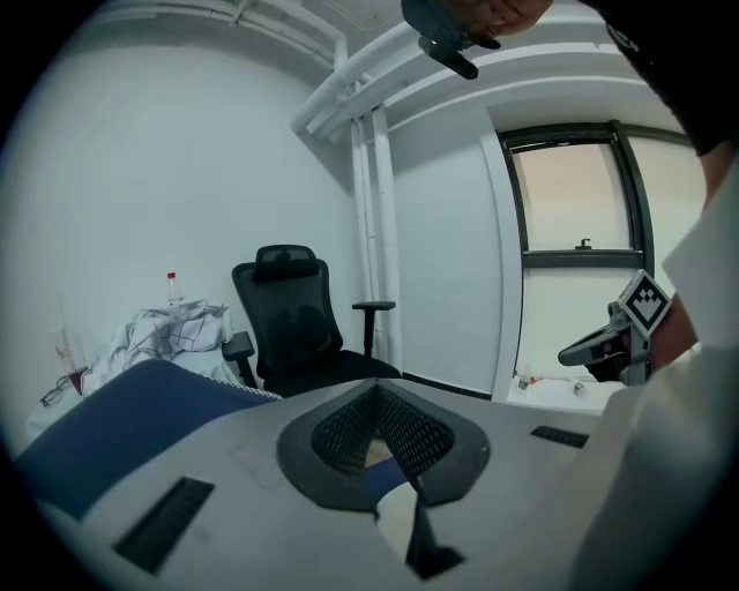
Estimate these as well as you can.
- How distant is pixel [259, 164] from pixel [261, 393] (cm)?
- About 114.2cm
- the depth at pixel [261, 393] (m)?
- About 0.236m
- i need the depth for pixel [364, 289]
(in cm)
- About 108.4cm
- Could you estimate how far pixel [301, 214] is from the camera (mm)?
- About 1002mm
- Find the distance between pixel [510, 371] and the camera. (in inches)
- About 30.0in
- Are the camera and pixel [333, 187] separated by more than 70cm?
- Yep
